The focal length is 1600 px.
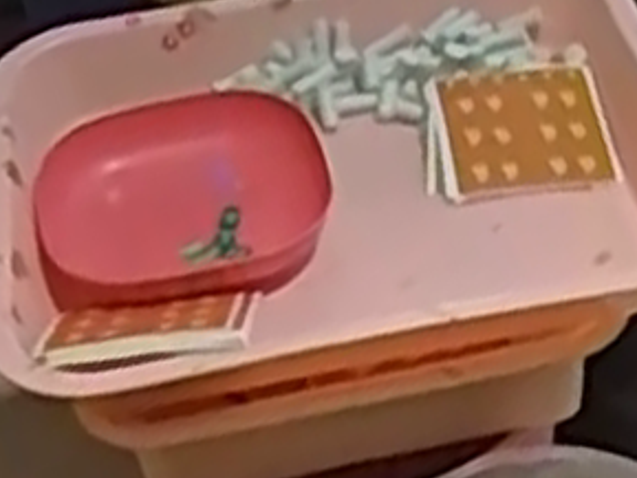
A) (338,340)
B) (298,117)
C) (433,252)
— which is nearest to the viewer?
(338,340)

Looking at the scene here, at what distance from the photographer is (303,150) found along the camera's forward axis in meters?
0.813

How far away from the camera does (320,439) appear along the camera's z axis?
72.4 centimetres

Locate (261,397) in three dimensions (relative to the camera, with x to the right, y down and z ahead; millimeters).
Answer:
(-25, 68, 691)

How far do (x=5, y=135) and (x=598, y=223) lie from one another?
0.293 meters

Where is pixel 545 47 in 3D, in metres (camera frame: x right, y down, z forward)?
(0.120, -0.102, 0.842)

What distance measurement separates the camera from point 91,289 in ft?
2.419

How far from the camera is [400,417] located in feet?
2.386

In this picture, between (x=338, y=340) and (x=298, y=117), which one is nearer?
(x=338, y=340)

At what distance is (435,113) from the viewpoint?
2.652 feet

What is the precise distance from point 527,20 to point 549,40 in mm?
16

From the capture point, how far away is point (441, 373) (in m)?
0.706

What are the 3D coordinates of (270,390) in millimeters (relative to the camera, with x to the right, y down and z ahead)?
(-21, 65, 689)

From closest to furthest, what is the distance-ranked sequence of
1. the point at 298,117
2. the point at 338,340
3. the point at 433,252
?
1. the point at 338,340
2. the point at 433,252
3. the point at 298,117

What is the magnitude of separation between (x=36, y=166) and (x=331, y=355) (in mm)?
203

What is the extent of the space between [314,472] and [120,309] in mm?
116

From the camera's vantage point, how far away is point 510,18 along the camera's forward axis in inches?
33.14

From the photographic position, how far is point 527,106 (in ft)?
2.616

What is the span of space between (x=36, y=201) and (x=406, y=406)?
0.204 meters

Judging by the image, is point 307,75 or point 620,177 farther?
point 307,75

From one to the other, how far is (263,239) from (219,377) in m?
0.124

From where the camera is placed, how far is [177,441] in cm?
69.9
